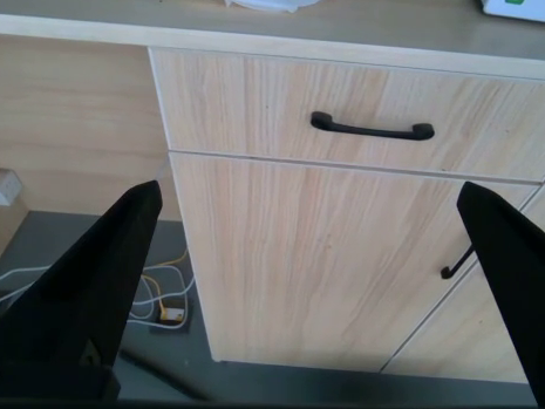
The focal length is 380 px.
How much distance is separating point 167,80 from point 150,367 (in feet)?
2.939

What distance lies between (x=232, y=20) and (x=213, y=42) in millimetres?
30

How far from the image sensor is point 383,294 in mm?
686

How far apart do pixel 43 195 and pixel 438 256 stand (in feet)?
3.929

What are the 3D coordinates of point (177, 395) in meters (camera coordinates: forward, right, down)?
(1.011, -0.240, 0.491)

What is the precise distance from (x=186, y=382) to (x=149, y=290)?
0.292m

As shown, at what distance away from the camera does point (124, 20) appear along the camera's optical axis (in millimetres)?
353

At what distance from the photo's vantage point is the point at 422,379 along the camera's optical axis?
1.029 metres

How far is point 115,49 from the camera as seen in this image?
87.3cm

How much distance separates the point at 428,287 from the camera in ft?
2.145

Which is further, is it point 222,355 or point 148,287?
point 148,287

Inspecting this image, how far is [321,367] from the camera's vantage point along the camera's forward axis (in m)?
0.997

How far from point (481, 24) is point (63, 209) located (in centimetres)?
130.5

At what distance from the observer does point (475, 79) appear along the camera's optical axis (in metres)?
0.361

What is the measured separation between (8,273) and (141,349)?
1.574 ft

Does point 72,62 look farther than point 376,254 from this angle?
Yes

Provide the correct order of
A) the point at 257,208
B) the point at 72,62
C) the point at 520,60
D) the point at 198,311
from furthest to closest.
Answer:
the point at 198,311 > the point at 72,62 > the point at 257,208 > the point at 520,60

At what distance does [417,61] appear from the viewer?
350mm

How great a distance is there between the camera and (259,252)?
1.996 ft

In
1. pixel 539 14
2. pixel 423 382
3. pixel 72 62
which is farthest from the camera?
pixel 423 382

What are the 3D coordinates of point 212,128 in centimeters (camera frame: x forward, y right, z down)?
(43.0, -6.3, -8.2)

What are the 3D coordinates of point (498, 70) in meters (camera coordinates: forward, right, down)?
(0.351, 0.207, -0.122)
